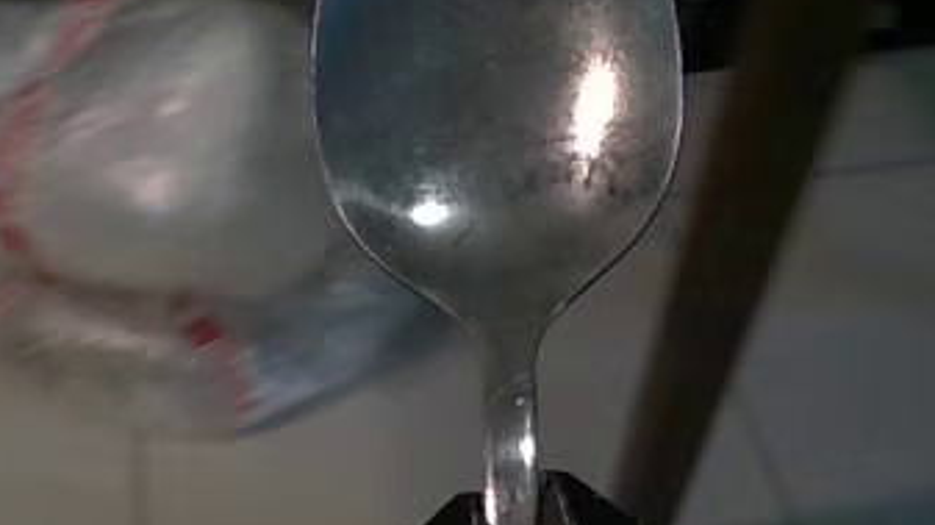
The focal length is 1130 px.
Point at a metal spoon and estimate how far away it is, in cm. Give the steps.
Location: (498, 51)
Endpoints: (326, 162), (672, 162)
Size in pixels = 672 − 326 = 346 px
Physical size ≈ 4.0 cm
Distance = focal length × physical size / size in pixels = 1130 × 4.0 / 346 = 13.1 cm
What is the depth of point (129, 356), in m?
0.98
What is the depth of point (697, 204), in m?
0.64
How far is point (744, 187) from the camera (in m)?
0.57
